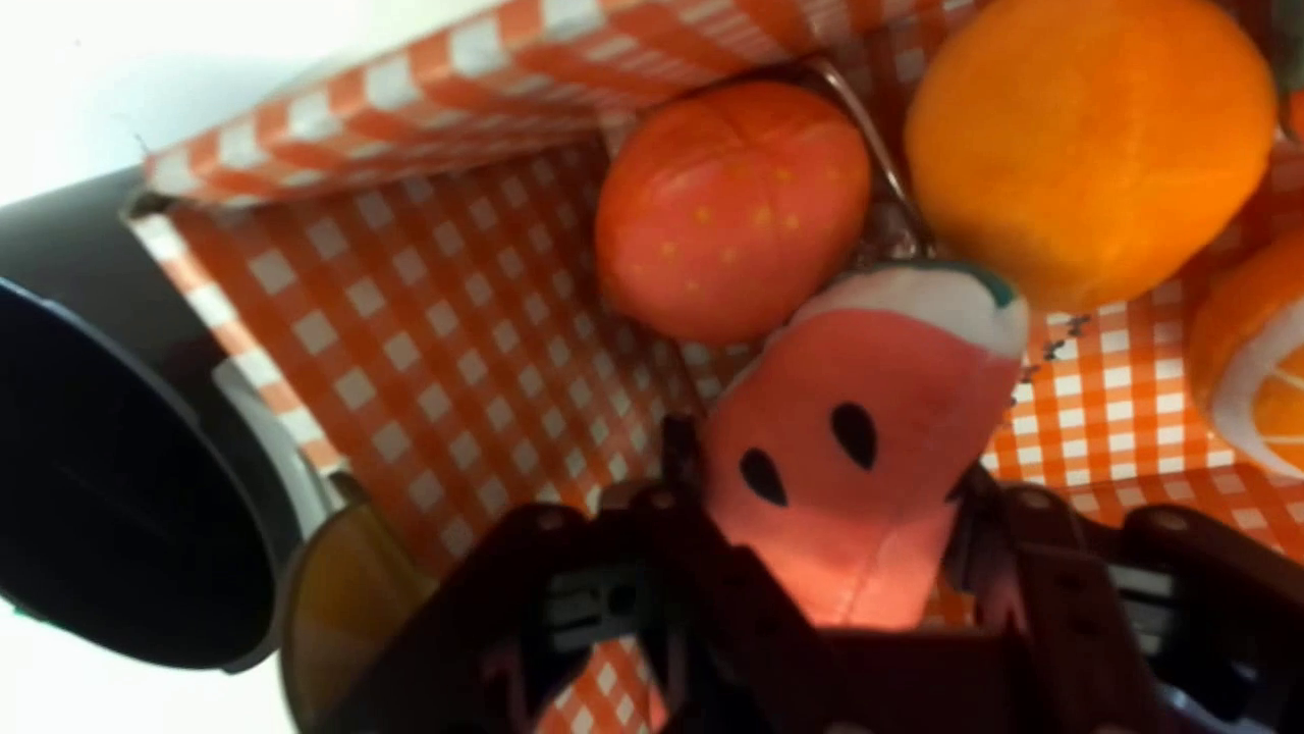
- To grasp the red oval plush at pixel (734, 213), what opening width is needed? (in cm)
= 5.1
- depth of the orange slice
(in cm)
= 13.2
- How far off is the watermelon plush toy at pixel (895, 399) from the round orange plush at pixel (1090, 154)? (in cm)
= 4.8
